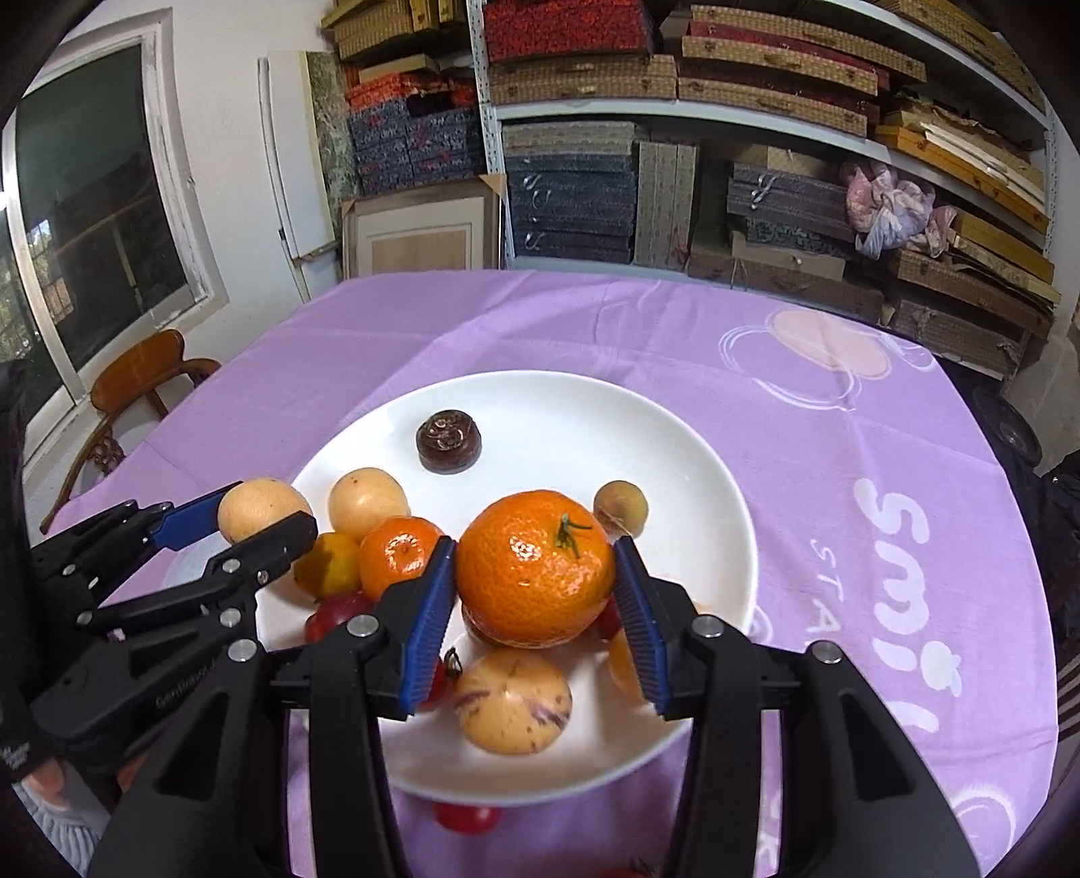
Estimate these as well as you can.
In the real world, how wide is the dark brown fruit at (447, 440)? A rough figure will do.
4 cm
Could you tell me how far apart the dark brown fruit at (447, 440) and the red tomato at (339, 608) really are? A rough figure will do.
13 cm
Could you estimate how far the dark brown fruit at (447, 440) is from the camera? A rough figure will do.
26 cm
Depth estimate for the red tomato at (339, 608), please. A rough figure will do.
15 cm
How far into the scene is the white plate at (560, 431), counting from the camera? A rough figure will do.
27 cm
